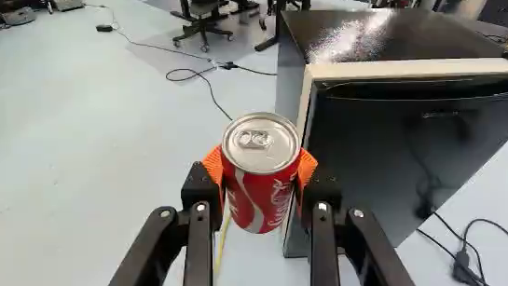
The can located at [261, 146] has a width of 5.2 cm.
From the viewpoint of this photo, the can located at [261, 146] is 16.1 cm away.
